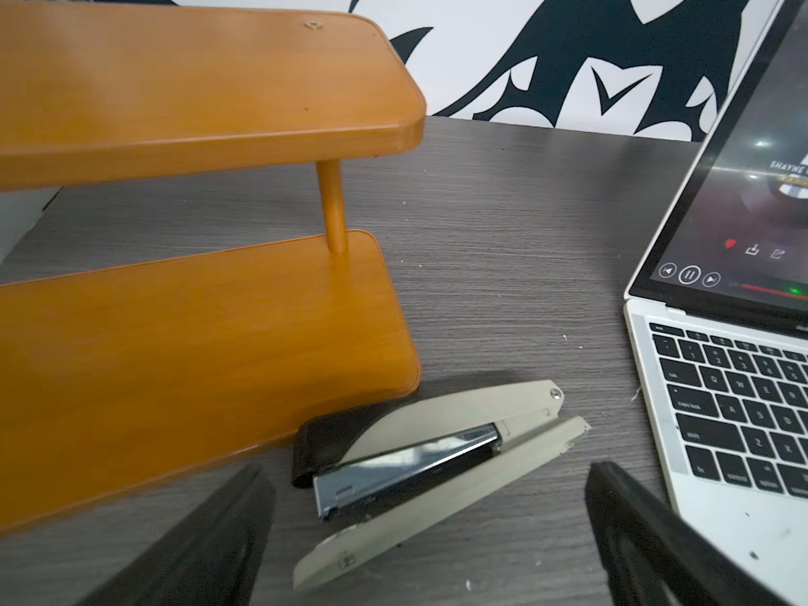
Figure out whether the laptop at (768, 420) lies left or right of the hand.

right

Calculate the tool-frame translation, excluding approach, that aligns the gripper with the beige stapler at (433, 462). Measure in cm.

right by 0.5 centimetres / down by 5.3 centimetres

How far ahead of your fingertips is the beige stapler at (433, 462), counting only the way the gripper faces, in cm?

4.8 centimetres

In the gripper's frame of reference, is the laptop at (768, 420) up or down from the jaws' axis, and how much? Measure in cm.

down by 8.5 centimetres

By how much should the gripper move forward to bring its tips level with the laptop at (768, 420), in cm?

10.2 centimetres

